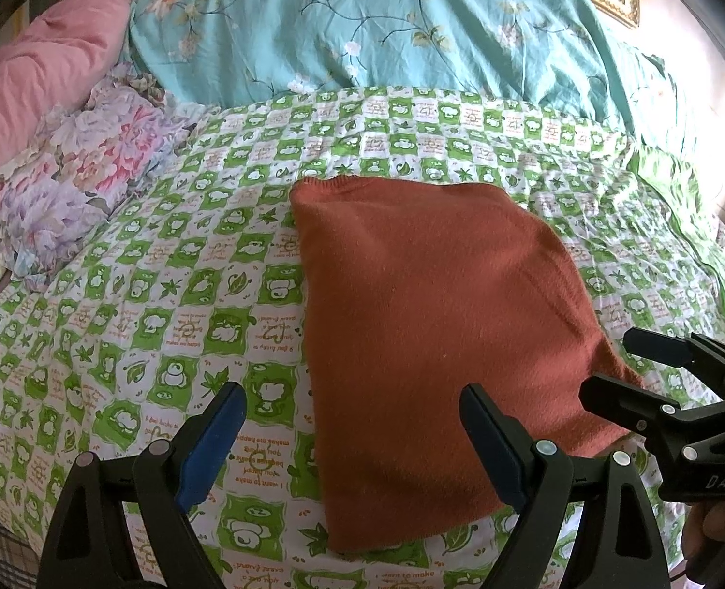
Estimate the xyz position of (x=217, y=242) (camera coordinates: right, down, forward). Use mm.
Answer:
(-152, -55, 284)

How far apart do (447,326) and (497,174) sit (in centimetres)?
31.4

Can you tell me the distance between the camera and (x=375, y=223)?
23.1 cm

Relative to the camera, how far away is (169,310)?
229mm

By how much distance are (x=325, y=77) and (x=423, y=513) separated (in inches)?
23.15

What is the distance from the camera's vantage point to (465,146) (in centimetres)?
38.1

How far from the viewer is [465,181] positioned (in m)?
0.36

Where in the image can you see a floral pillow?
(83,171)

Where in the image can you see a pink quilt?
(35, 76)

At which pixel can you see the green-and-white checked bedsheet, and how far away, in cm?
[140,317], 22.3 cm

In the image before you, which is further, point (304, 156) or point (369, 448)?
point (304, 156)

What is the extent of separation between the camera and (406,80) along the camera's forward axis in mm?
418

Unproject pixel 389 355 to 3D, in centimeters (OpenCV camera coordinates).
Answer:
(1.5, 3.3, 16.1)

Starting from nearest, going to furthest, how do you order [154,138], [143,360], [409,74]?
[143,360]
[154,138]
[409,74]

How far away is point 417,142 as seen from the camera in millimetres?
377

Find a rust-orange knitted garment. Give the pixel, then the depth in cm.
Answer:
[435,327], 17.2 cm

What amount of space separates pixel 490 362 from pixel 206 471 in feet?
0.51

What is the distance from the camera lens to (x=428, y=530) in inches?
4.60

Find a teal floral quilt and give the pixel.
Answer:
(383, 31)

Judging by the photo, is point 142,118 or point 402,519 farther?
point 142,118

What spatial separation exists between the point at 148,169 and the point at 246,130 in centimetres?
17.9

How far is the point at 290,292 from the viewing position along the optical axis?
242 mm
